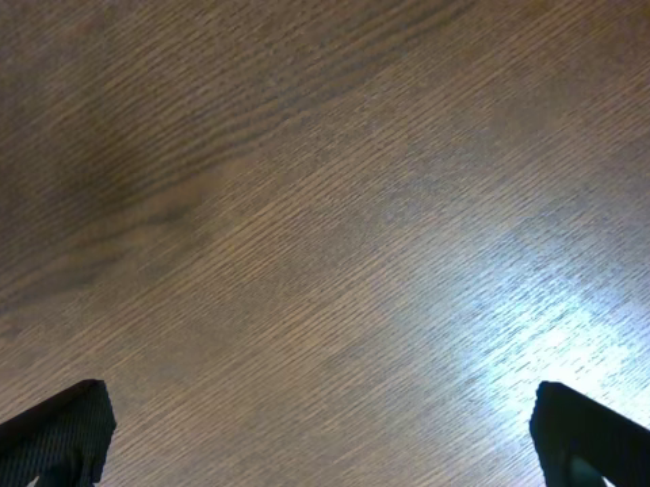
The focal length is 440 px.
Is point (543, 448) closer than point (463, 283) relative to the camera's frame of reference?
Yes

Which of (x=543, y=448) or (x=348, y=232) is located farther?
(x=348, y=232)

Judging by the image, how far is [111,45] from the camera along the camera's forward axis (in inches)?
7.69

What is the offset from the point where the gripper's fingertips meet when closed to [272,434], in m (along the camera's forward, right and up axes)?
(0.123, -0.024, -0.061)

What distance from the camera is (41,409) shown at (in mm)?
76

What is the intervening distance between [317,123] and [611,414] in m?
0.166

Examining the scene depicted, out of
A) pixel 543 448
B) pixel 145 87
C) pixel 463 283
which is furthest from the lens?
pixel 463 283

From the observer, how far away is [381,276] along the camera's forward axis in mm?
216

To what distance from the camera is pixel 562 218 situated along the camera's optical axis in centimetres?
22.1

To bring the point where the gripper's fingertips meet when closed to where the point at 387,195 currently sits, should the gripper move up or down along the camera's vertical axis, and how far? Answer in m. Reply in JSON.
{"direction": "up", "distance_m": 0.058}

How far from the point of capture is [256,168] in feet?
0.675

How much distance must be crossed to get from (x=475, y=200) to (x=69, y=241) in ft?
0.637

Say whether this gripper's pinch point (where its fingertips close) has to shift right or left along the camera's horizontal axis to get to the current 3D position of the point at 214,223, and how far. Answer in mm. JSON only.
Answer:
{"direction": "left", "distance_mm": 50}

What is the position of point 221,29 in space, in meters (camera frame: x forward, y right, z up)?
(0.199, -0.048, 0.098)

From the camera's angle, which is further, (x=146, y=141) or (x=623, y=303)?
(x=623, y=303)

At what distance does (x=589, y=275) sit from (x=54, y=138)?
26.8cm

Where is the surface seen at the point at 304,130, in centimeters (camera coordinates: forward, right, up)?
(20.6, -1.0, 5.3)

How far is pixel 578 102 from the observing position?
0.711 feet

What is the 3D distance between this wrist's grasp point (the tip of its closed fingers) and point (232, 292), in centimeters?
12.3

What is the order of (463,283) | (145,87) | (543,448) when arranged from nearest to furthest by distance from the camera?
(543,448) → (145,87) → (463,283)

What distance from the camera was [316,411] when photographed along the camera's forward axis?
21.9 centimetres

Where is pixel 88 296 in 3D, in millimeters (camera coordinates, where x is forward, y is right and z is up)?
(204, -111, -25)

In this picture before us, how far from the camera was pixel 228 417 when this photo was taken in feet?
0.705

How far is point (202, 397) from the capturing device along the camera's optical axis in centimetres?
21.3

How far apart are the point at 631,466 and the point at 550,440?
0.023 metres

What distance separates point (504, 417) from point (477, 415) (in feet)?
0.048

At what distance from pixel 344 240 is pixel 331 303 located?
32mm
